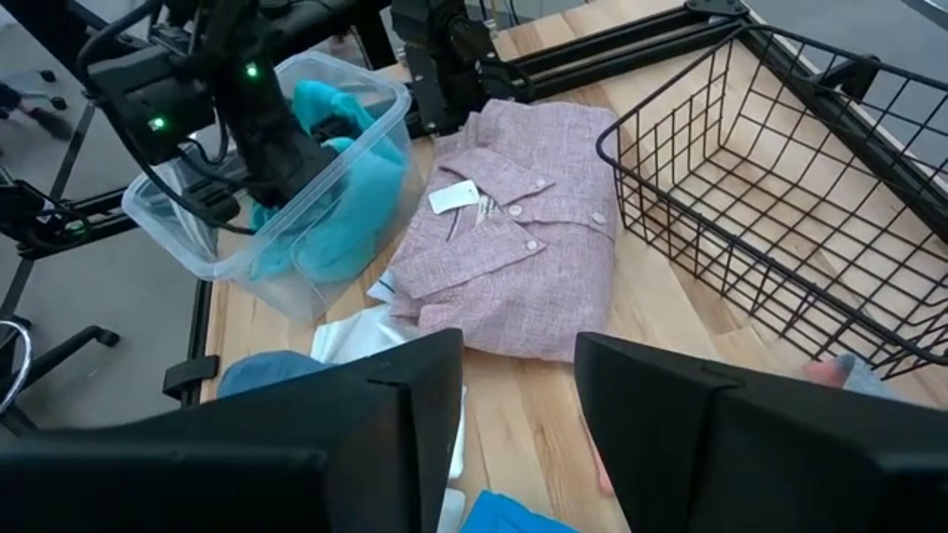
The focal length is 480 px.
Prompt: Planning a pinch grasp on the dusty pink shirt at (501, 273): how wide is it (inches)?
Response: 7.8 in.

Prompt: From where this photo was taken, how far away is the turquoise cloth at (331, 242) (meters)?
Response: 0.485 m.

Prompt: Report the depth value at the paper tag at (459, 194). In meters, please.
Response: 0.499 m.

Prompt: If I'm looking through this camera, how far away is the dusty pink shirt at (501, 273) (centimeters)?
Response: 43.5 cm.

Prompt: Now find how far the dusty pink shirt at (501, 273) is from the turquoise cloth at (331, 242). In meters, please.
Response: 0.179 m.

